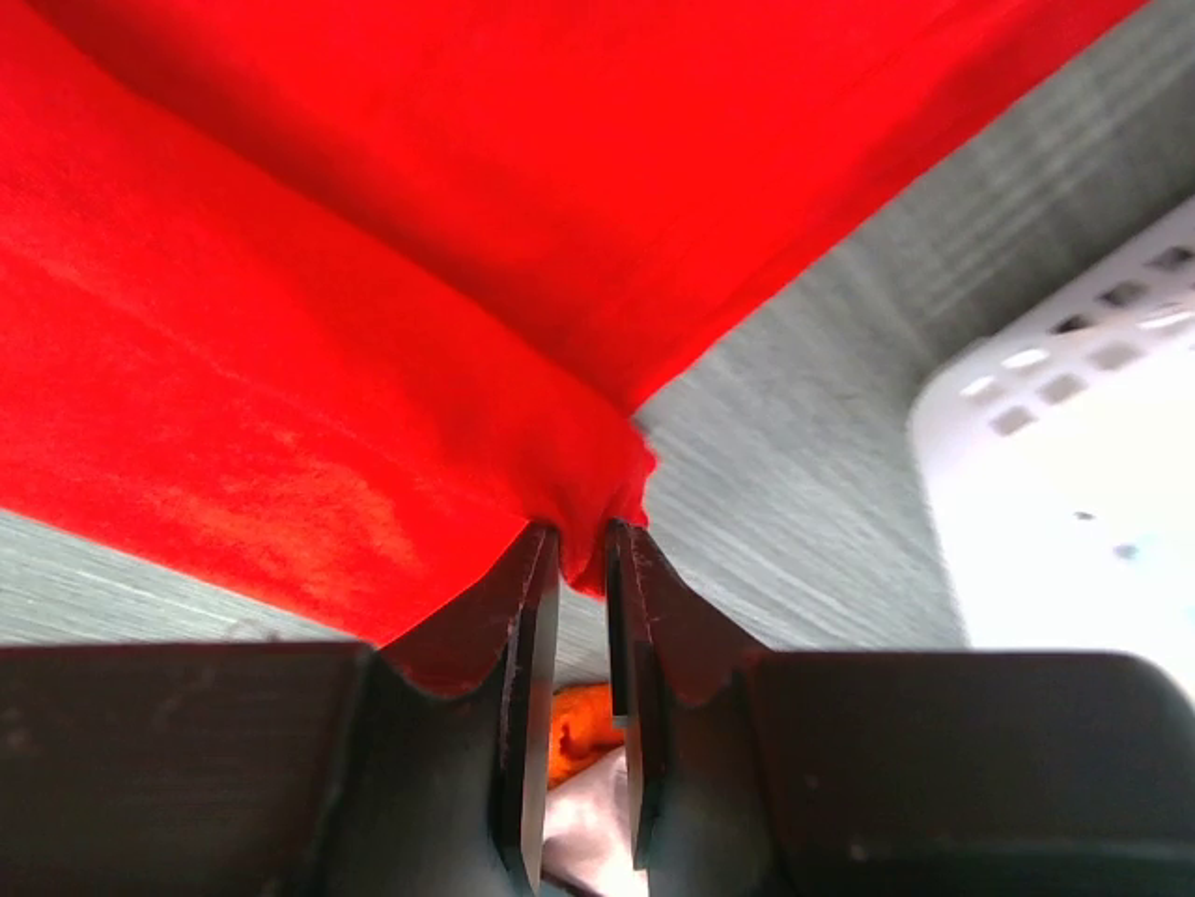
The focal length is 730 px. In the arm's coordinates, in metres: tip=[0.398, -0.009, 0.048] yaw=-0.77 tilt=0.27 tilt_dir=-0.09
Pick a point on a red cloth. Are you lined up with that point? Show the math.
Red cloth: at (355, 270)
Where the gripper would land: (570, 475)
Error right in the image ≈ -0.037 m
Error up in the image ≈ 0.049 m
Image right, in the arm's axes = (cos(yaw), sin(yaw)) = (cos(-0.77), sin(-0.77)) = (0.718, -0.696)
Image up, in the arm's axes = (-sin(yaw), cos(yaw)) = (0.696, 0.718)
Move = error right × image right + error up × image up = -0.037 × (0.718, -0.696) + 0.049 × (0.696, 0.718) = (0.008, 0.061) m
Goal = tip + move = (0.398, -0.009) + (0.008, 0.061) = (0.406, 0.052) m
Length of the move = √(0.008² + 0.061²) = 0.062 m
Lined up (within 0.02 m)? 0.062 ≥ 0.02, so no
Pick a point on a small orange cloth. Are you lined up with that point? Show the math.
Small orange cloth: at (587, 737)
Where the gripper would land: (570, 475)
Error right in the image ≈ 0.003 m
Error up in the image ≈ -0.115 m
Image right, in the arm's axes = (cos(yaw), sin(yaw)) = (cos(-0.77), sin(-0.77)) = (0.718, -0.696)
Image up, in the arm's axes = (-sin(yaw), cos(yaw)) = (0.696, 0.718)
Move = error right × image right + error up × image up = 0.003 × (0.718, -0.696) + (-0.115) × (0.696, 0.718) = (-0.078, -0.085) m
Goal = tip + move = (0.398, -0.009) + (-0.078, -0.085) = (0.320, -0.094) m
Length of the move = √((-0.078)² + (-0.085)²) = 0.115 m
Lined up (within 0.02 m)? 0.115 ≥ 0.02, so no
